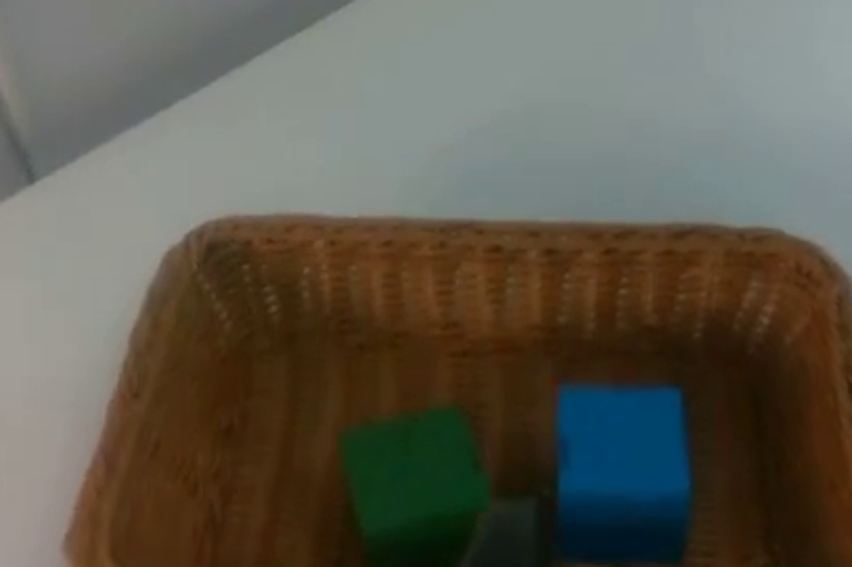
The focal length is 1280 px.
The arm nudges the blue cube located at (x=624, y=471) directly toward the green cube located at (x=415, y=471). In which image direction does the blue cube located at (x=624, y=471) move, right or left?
Left
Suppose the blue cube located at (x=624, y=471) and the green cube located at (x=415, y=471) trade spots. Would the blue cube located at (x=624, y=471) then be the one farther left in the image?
Yes
